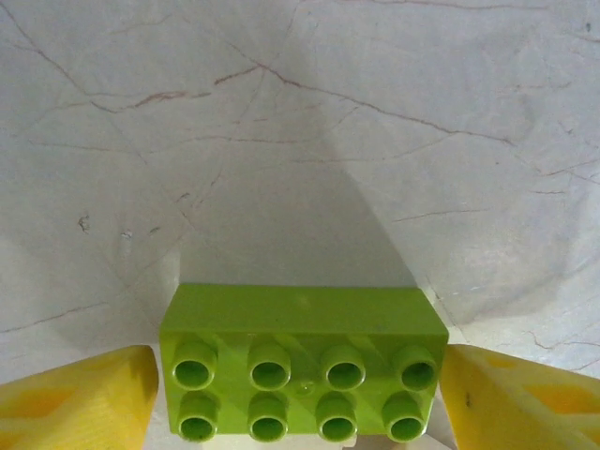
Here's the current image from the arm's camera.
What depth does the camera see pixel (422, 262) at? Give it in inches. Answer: 3.7 inches
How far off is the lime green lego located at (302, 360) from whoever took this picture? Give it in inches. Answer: 3.2 inches
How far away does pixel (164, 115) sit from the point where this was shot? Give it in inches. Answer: 3.1 inches
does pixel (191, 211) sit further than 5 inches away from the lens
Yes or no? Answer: No
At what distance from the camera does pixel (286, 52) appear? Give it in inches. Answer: 3.0 inches
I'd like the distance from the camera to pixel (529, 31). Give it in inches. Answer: 3.0 inches
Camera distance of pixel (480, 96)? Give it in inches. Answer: 3.1 inches
